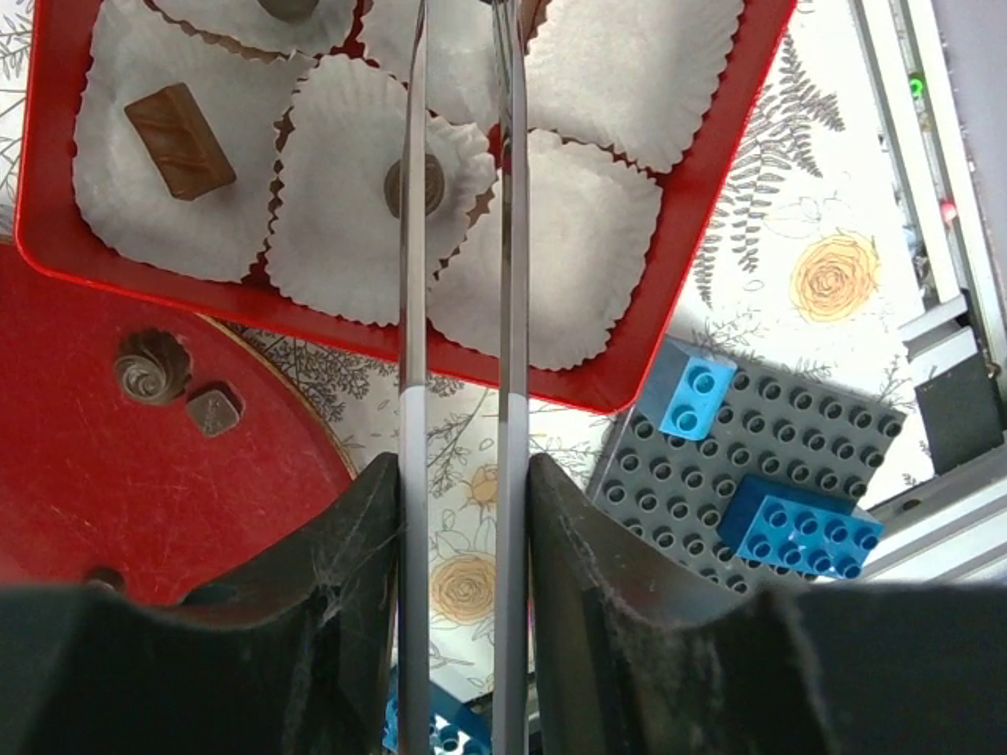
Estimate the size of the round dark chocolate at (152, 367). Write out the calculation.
Physical span ≈ 2.9 cm
Opposite edges: (152, 329), (152, 405)
Apparent span = 405 - 329 = 76 px
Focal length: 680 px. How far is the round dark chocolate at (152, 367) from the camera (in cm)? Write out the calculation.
Distance from the camera = focal length · physical span / apparent span = 680 · 2.9 / 76 = 25.9 cm
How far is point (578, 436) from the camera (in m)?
0.30
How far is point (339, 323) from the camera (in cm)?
24.1
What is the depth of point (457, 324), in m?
0.27
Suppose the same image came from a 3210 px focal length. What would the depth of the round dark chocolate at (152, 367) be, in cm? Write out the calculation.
Distance from the camera = focal length · physical span / apparent span = 3210 · 2.9 / 76 = 122.5 cm
